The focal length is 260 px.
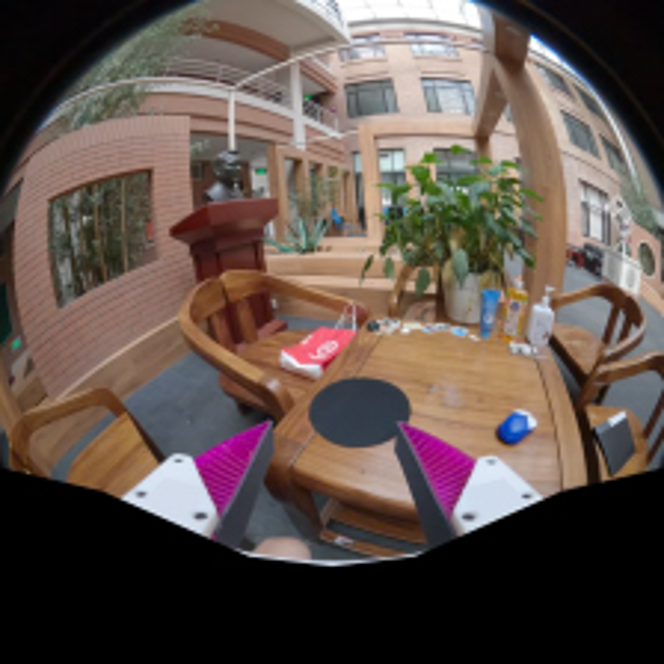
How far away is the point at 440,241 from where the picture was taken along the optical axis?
1.055m

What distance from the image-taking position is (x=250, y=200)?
1488 mm

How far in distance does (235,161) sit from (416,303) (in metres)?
1.519

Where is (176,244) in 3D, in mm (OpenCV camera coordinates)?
(-1284, -714, 1768)

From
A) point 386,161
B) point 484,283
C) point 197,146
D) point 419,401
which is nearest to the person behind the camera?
point 419,401

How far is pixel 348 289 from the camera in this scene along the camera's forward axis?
203.7cm

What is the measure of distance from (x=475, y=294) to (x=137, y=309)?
7.216 feet

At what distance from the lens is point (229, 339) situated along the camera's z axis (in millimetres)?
1115

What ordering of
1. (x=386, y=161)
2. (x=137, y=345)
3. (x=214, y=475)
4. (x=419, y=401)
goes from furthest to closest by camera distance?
(x=386, y=161), (x=137, y=345), (x=419, y=401), (x=214, y=475)

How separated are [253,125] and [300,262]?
3.970m

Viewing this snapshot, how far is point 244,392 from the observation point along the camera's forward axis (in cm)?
90.2

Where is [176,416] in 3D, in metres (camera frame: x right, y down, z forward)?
(-0.941, 0.515, 1.297)

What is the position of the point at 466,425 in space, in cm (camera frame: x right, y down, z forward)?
(27.4, 19.2, 45.2)

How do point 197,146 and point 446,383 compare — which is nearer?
point 446,383

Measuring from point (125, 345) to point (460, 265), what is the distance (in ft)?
7.085

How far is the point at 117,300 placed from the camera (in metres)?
1.363

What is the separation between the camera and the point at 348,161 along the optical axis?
7187mm

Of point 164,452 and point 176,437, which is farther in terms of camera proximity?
point 176,437

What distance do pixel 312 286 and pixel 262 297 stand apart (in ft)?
1.553

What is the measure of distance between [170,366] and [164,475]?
2159mm

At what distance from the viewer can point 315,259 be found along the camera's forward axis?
8.476 feet

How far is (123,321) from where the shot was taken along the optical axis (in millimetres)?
1429

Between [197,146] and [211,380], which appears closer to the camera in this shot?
[211,380]
